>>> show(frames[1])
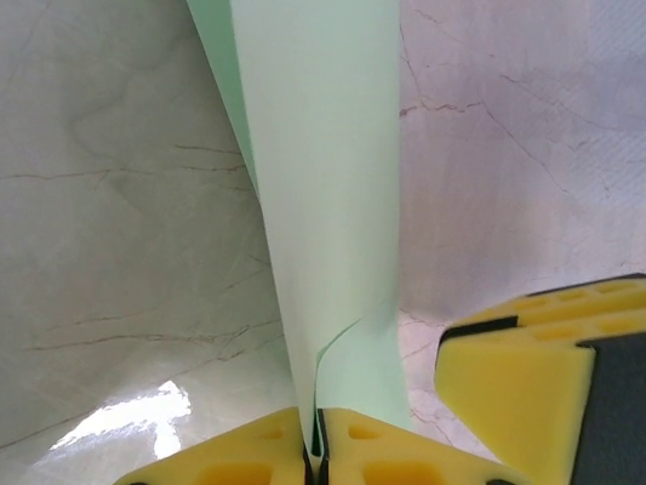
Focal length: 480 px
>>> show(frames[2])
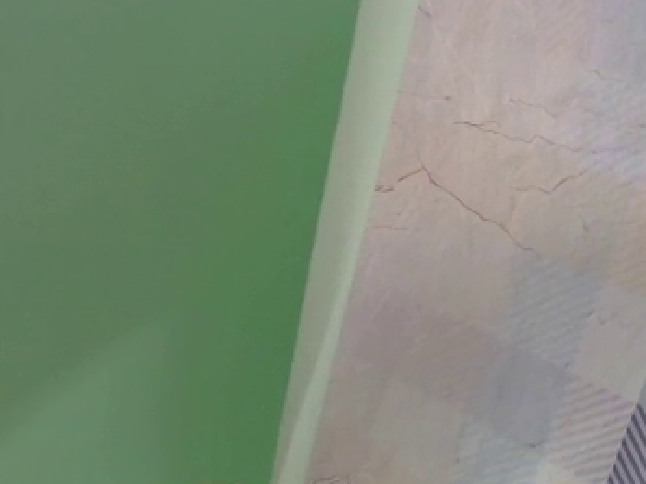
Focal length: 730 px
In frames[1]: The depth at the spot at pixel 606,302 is 12.8 centimetres.
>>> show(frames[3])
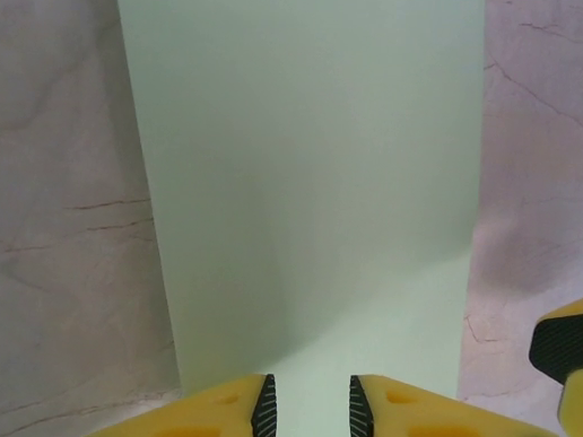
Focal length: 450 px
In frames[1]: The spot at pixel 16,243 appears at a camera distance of 8.4 centimetres.
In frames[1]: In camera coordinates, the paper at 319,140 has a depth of 12.9 centimetres.
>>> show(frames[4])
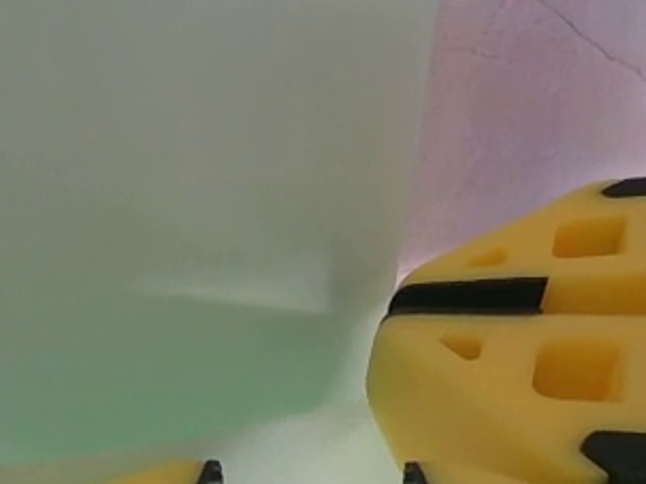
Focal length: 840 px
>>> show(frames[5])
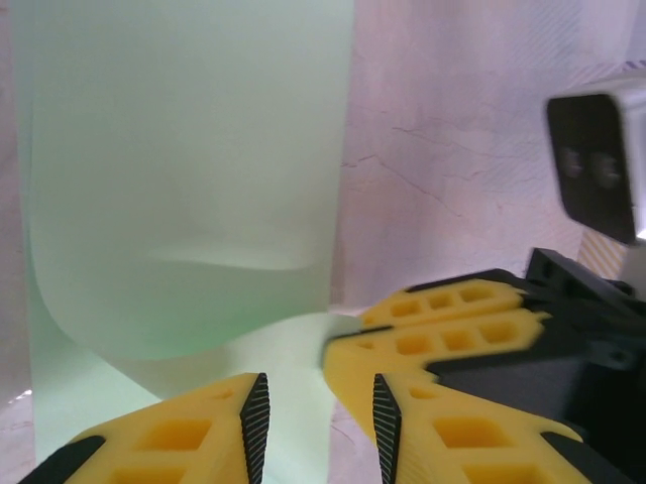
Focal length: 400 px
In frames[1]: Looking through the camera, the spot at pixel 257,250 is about 11.9 centimetres away.
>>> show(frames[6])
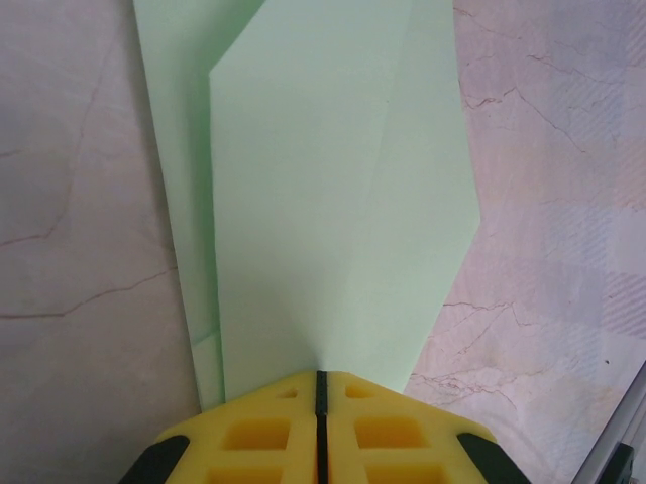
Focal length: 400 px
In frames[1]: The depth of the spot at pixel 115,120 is 9.3 centimetres.
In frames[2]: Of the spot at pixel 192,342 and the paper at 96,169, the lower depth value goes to the paper at 96,169.
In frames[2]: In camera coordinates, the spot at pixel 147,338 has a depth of 12.4 centimetres.
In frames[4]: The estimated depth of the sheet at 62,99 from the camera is 9.3 centimetres.
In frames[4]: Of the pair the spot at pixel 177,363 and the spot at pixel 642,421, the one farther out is the spot at pixel 177,363.
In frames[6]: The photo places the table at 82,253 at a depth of 6.0 centimetres.
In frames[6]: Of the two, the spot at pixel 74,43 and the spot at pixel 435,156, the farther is the spot at pixel 435,156.
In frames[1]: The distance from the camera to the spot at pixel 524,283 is 22.1 centimetres.
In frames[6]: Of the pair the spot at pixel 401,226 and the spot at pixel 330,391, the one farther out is the spot at pixel 401,226.
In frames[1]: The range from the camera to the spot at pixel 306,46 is 12.2 centimetres.
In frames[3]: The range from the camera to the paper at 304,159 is 10.3 centimetres.
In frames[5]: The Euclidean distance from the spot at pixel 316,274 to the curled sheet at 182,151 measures 7.0 centimetres.
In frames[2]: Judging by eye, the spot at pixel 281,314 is 15.1 centimetres from the camera.
